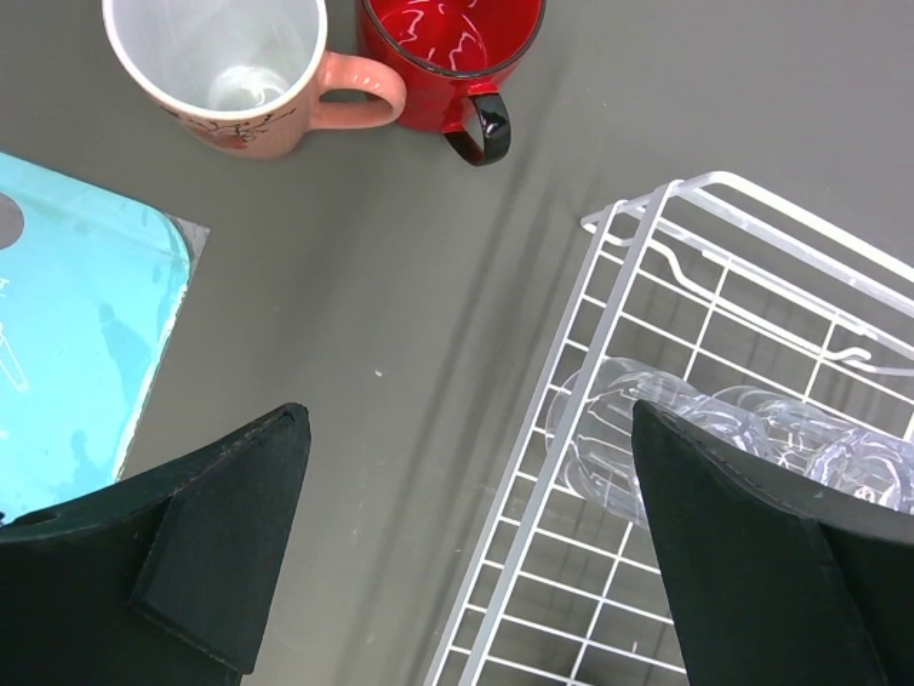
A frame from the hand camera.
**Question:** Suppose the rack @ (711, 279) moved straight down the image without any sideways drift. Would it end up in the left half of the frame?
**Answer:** No

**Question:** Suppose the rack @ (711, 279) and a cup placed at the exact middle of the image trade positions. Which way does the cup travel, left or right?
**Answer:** Right

